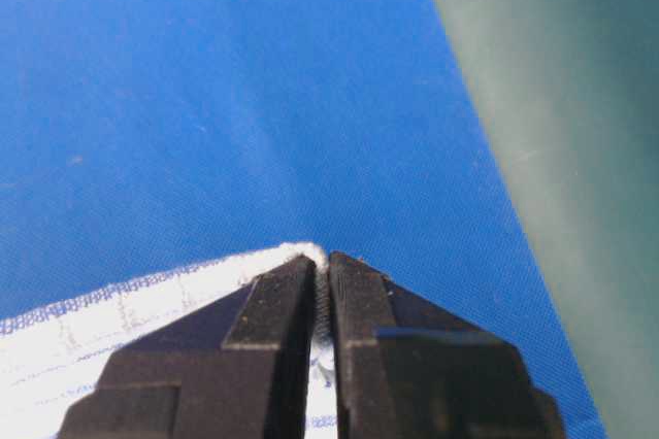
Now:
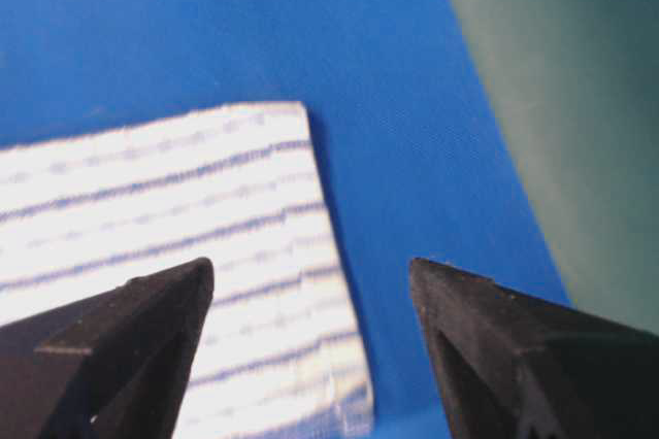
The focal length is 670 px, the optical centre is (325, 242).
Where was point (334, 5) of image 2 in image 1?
[302, 46]
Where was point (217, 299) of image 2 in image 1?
hidden
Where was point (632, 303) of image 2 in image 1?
[616, 363]
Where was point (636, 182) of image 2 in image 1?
[621, 233]
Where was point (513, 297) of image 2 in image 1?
on the gripper
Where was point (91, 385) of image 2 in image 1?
on the gripper
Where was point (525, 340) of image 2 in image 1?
on the gripper
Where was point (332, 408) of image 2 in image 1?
out of view
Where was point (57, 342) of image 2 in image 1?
on the gripper
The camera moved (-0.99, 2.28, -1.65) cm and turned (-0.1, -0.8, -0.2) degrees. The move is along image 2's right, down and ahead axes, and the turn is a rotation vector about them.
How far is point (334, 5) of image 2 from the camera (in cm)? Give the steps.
Match in image 1: (302, 46)
Lens distortion: small
Without the rotation = (302, 46) rotated by (0.1, 0.8, 0.2) degrees = (312, 45)
Disparity in y = 45 − 5 = 40 px
Pixels from centre = 45 − 242 = -197 px
Depth = (focal length × move down − pixels from centre × move ahead) ÷ disparity = (670 × 2.28 − (-197) × (-1.65)) ÷ 40 = (1527.6 − 325.05) ÷ 40 = 1202.55 ÷ 40 = 30.1 cm
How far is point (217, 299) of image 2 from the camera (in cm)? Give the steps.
Match in image 1: hidden, so can't triangulate
Depth by eye ≈ 25.8 cm
